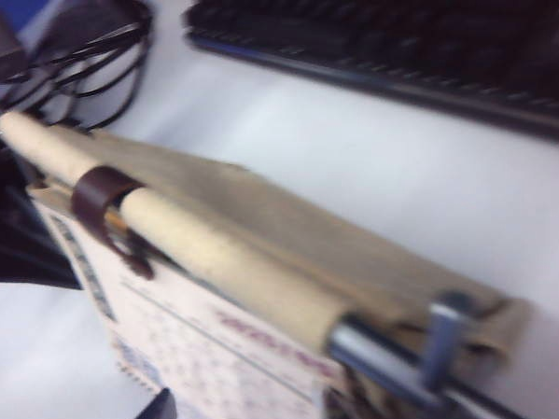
Measured left/right from the fingertips, the black keyboard at [498, 61] sits 118 mm right.
In the gripper's forward direction, the gap from the tips to the black keyboard at [498, 61] measures 179 mm.
To bring the jaws onto the black keyboard at [498, 61] vertically in the wrist view, the gripper should travel 36 mm up.
